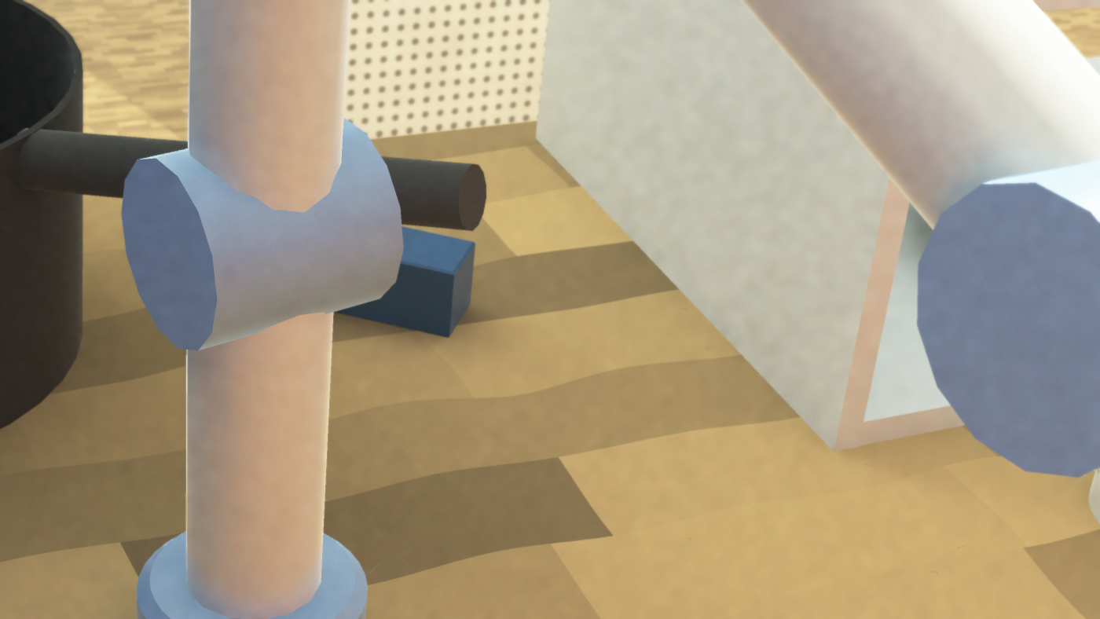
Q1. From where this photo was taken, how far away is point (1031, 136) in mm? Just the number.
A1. 358

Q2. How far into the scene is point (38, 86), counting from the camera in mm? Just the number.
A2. 799

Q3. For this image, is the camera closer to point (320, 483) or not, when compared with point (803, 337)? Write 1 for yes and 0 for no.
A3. 1

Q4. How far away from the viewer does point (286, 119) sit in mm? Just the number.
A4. 521

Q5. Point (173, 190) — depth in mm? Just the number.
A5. 531

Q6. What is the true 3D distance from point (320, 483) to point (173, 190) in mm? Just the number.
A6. 112

